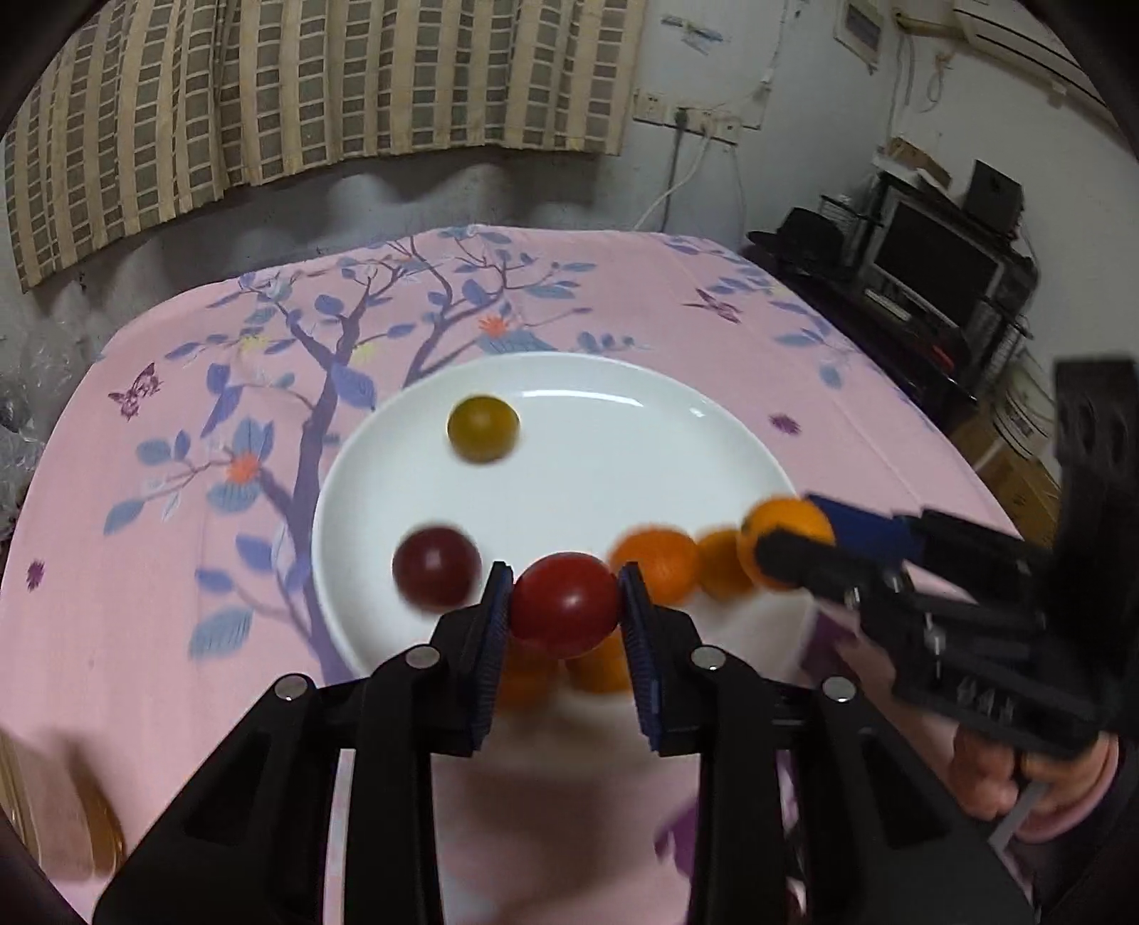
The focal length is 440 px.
Would the yellow-green fruit at (483, 429) make it through a 2 cm-wide passage?
1. Yes
2. No

2.

In terms of depth, which comes first from the camera: the white plate or the yellow-green fruit at (483, 429)?
1. the yellow-green fruit
2. the white plate

1.

Compare the depth of the dark red fruit at (436, 566) and the TV stand; which is closer to the camera?
1. the TV stand
2. the dark red fruit

2.

At what distance from the camera does the red tomato appear?
1. 16.6 cm
2. 25.7 cm
3. 39.8 cm
4. 10.7 cm

4.

